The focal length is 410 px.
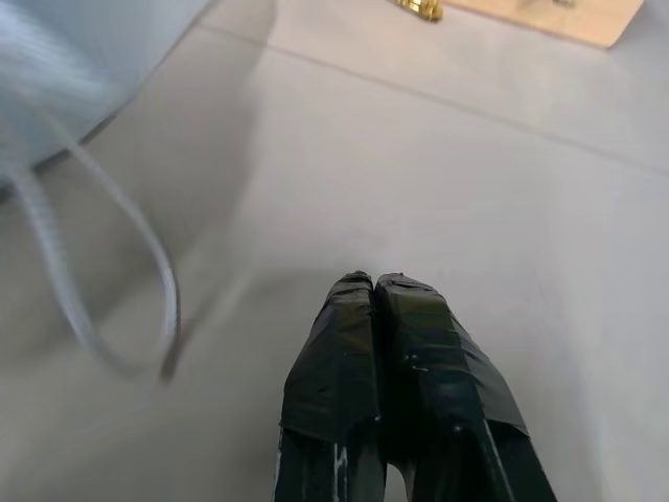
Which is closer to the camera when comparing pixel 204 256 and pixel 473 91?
pixel 204 256

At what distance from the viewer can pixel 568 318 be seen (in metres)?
0.121

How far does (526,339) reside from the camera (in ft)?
0.377

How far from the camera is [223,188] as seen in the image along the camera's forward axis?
132 millimetres

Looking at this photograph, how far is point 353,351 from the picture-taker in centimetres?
6.3

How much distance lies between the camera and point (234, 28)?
0.188 meters

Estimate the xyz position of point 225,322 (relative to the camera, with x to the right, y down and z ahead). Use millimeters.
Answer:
(-26, 18, 104)

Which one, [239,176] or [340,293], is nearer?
[340,293]

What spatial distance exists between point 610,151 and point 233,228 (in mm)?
162

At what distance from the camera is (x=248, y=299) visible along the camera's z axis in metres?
0.110

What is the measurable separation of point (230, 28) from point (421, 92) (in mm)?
92

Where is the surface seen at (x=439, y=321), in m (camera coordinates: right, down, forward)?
(0.018, 0.012, 0.070)

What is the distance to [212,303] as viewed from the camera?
10.7cm

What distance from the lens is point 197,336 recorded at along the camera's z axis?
0.328ft

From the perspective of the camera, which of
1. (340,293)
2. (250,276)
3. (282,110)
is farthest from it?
(282,110)

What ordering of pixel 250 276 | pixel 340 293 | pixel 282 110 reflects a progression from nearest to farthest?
pixel 340 293
pixel 250 276
pixel 282 110

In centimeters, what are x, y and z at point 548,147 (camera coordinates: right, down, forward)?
(9.1, -4.2, 17.0)

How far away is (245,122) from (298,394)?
12.0cm

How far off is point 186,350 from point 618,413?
11.0cm

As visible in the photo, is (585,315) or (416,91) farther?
(416,91)

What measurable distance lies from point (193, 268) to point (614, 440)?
4.57 inches

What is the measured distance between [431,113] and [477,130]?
20 mm

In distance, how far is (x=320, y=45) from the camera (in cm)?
19.0
